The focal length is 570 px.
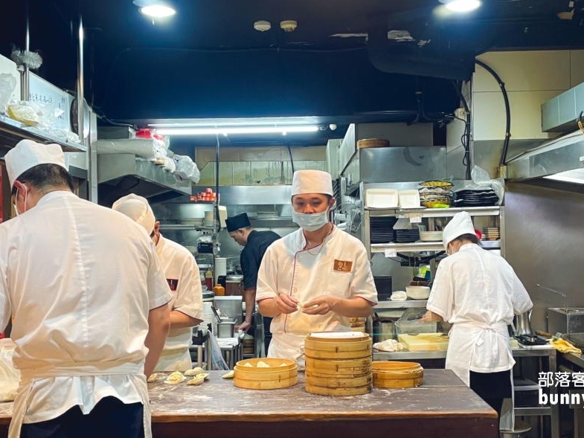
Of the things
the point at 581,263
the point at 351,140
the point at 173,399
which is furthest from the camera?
the point at 351,140

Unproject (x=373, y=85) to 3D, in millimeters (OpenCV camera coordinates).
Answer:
(723, -1176, 5052)

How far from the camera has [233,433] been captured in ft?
6.34

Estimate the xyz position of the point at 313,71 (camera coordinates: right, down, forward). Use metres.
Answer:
(0.19, -1.28, 5.00)

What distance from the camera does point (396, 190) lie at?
14.6 feet

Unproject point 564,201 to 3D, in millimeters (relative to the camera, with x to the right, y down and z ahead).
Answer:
(2142, -141, 4452)

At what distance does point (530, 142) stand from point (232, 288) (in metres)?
4.22

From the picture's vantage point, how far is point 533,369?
4107 mm

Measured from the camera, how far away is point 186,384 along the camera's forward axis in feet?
7.64

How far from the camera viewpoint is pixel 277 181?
29.5ft

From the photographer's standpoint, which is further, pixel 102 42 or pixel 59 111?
pixel 102 42

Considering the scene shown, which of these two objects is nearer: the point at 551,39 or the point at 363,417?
the point at 363,417

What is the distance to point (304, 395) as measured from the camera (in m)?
2.09

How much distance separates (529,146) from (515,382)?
1851 mm

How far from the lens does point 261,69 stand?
4.98m

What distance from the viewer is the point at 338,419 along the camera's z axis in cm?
189

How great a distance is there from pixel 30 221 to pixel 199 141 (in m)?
7.07

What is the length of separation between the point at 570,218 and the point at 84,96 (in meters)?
4.02

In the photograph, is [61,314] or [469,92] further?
[469,92]

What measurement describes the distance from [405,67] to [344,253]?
220cm

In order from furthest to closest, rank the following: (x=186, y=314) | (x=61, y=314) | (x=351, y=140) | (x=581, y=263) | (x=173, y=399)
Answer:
(x=351, y=140) > (x=581, y=263) > (x=186, y=314) > (x=173, y=399) > (x=61, y=314)

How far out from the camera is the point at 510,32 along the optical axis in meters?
4.53

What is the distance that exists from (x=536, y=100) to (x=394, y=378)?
10.6 ft
